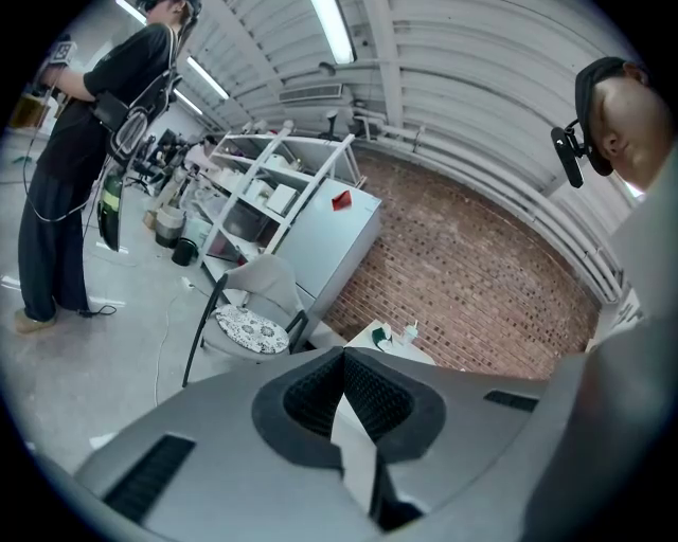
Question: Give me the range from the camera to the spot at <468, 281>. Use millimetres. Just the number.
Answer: 1408

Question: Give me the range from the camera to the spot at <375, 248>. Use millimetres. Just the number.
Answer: 1748

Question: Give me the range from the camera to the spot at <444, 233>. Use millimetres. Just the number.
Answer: 1555

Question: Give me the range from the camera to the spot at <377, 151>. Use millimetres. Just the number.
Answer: 1961

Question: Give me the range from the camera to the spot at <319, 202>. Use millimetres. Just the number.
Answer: 1271

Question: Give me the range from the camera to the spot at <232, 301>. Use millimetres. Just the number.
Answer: 1331

